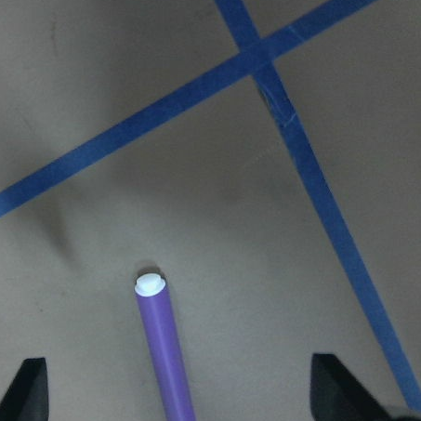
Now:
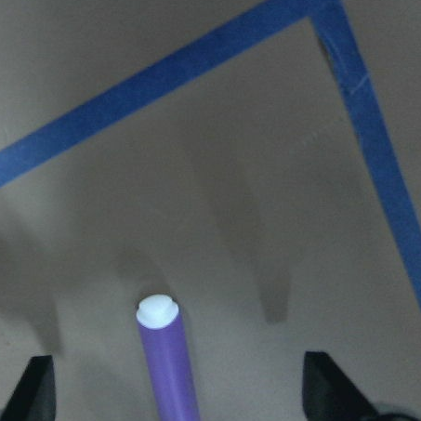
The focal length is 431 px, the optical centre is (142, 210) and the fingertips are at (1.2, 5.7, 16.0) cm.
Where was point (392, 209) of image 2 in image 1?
[322, 208]
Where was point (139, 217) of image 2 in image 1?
[136, 216]
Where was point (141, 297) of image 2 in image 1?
[138, 275]
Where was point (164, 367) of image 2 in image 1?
[156, 327]
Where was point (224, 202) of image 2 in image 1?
[197, 203]
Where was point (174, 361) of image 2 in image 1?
[163, 322]
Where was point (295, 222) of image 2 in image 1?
[250, 218]
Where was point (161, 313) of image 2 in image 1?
[152, 286]
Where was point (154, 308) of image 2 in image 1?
[148, 282]
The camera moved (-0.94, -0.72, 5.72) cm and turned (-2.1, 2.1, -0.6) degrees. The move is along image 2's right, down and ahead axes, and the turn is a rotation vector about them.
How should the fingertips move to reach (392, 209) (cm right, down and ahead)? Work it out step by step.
Match in image 1: (322, 208)
Lens distortion: small
Without the rotation = (322, 208) rotated by (2.1, -2.1, 0.6) degrees = (304, 194)
Disparity in x = 304 − 392 = -88 px
Pixels from centre = 304 − 142 = 162 px
Depth = (focal length × move right − pixels from centre × move ahead) / disparity = (431 × (-0.94) − 162 × 5.72) / (-88) = (-405.14 − 926.64) / (-88) = -1331.78 / (-88) = 15.1 cm
Right of the camera = (x − centre x) × depth / focal length = (392 − 142) × 15.1 / 431 = 8.8 cm
Down from the camera = (y − centre y) × depth / focal length = (209 − 210) × 15.1 / 431 = 0.0 cm
From the fingertips = (right, down, depth) − fingertips = (8.8, 0.0, 15.1) − (1.2, 5.7, 16.0) = (7.6, -5.7, -0.9) cm
Would the fingertips close on that exact spot? no
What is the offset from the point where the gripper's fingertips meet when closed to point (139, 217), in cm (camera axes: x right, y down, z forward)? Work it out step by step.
Match in image 1: (136, 216)
Lens distortion: small
Without the rotation = (136, 216) rotated by (2.1, -2.1, 0.6) degrees = (120, 200)
Disparity in x = 120 − 139 = -19 px
Pixels from centre = 120 − 142 = -22 px
Depth = (focal length × move right − pixels from centre × move ahead) / disparity = (431 × (-0.94) − (-22) × 5.72) / (-19) = (-405.14 − (-125.84)) / (-19) = -279.3 / (-19) = 14.7 cm
Right of the camera = (x − centre x) × depth / focal length = (139 − 142) × 14.7 / 431 = -0.1 cm
Down from the camera = (y − centre y) × depth / focal length = (217 − 210) × 14.7 / 431 = 0.2 cm
From the fingertips = (right, down, depth) − fingertips = (-0.1, 0.2, 14.7) − (1.2, 5.7, 16.0) = (-1.3, -5.5, -1.3) cm
Would the fingertips close on that exact spot? no
